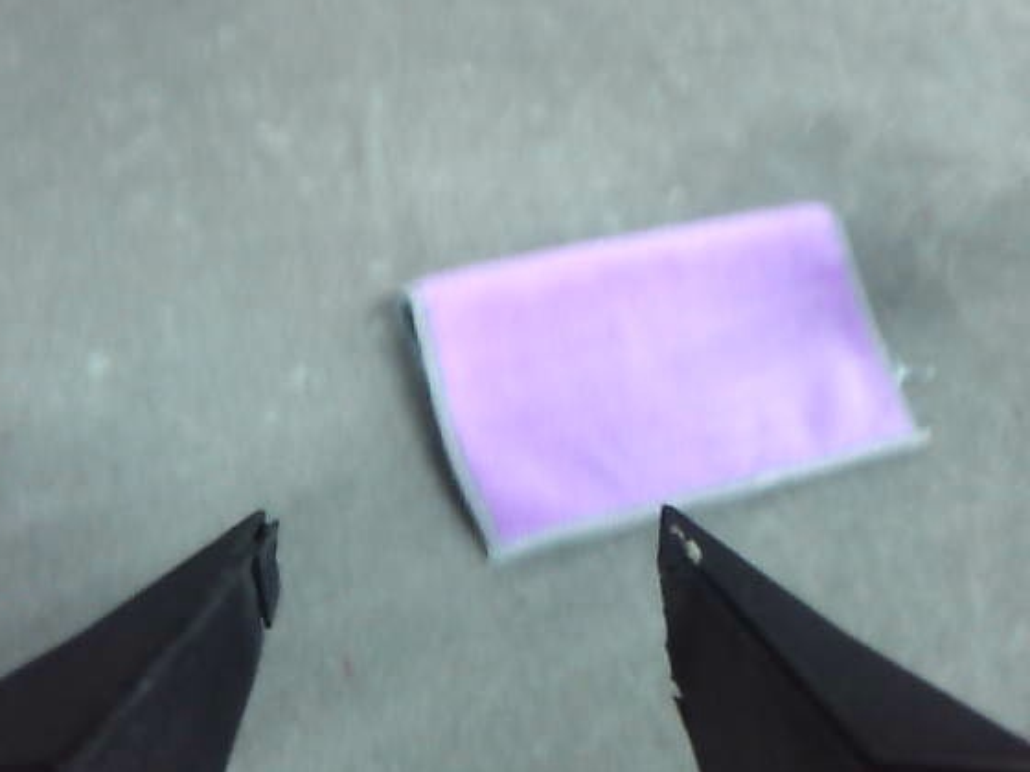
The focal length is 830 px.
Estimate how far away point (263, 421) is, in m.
0.335
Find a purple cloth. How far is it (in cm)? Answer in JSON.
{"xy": [618, 375], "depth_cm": 37.5}
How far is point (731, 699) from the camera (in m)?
0.098
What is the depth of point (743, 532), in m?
0.358
